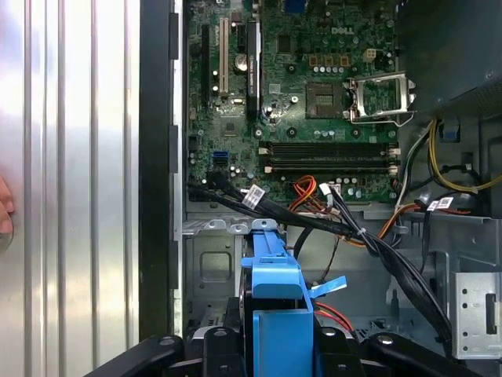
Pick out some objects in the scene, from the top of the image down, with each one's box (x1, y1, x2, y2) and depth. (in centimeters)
green motherboard: [187, 0, 398, 203], 36.2 cm
black RAM module: [246, 20, 261, 119], 29.3 cm
metal CPU socket bracket: [344, 71, 417, 126], 35.9 cm
yellow wire: [429, 119, 502, 193], 34.4 cm
black cable bundle: [189, 174, 452, 357], 26.3 cm
orange wire: [289, 175, 317, 210], 29.3 cm
red wire: [294, 175, 316, 196], 31.0 cm
orange wire: [346, 203, 420, 247], 34.6 cm

